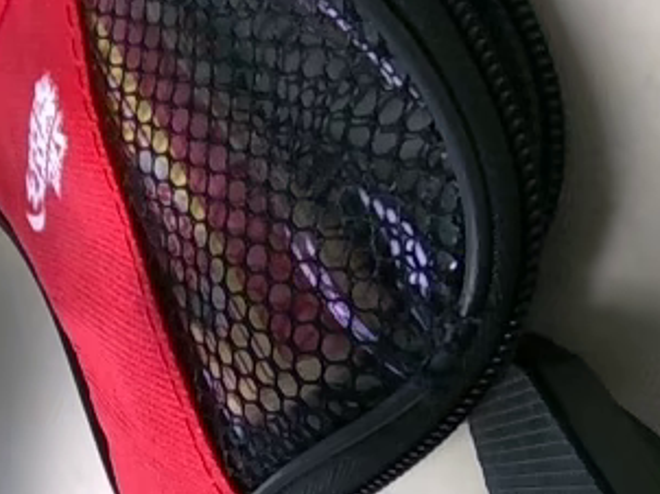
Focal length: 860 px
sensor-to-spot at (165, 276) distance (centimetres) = 14.7
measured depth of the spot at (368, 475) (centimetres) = 12.6
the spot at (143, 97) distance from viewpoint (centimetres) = 14.5
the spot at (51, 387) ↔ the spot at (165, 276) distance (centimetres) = 10.6
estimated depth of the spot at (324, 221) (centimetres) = 12.2
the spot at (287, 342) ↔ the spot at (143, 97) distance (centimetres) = 4.9
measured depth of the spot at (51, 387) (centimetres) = 23.4
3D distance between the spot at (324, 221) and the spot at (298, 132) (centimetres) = 1.3
